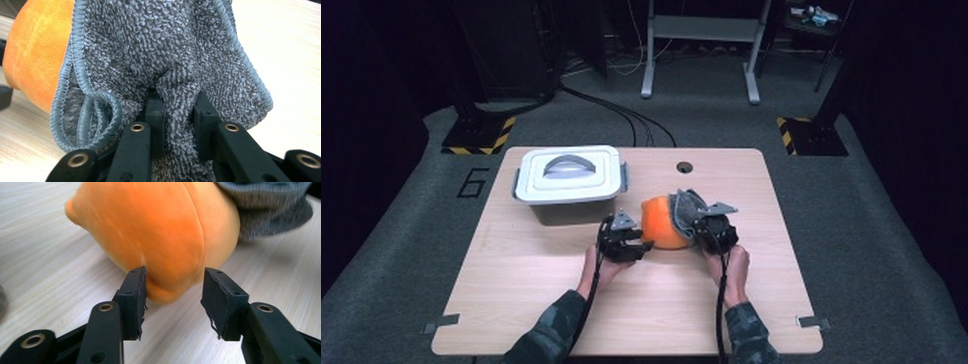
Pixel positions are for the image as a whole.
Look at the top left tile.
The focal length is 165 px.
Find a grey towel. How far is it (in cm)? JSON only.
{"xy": [166, 48], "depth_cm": 8.4}
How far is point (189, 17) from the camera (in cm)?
9.3
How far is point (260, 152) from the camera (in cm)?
5.6
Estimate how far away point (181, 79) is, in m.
0.087
